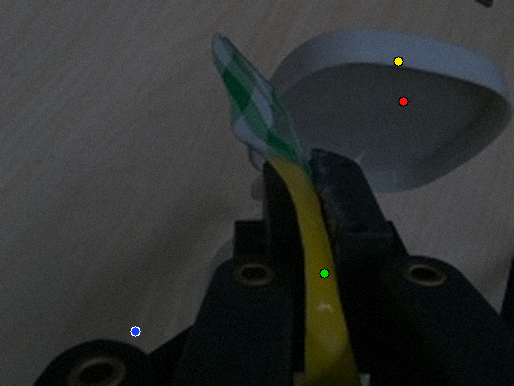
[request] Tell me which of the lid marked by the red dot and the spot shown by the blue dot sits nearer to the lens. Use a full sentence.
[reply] Comparing the lid marked by the red dot with the spot shown by the blue dot, the nearer to the camera is the lid marked by the red dot.
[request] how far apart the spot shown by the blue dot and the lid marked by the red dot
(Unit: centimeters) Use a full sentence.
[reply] The spot shown by the blue dot and the lid marked by the red dot sit about 18.0 cm from each other.
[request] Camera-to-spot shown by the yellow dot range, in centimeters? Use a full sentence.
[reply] Along the camera's viewing axis, the spot shown by the yellow dot is 12.9 cm out.
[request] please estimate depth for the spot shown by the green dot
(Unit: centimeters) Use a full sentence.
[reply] The spot shown by the green dot lies at roughly 7.8 cm from the camera.
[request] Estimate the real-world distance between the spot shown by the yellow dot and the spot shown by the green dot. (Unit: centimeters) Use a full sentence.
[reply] Between the spot shown by the yellow dot and the spot shown by the green dot, the distance is 7.4 cm.
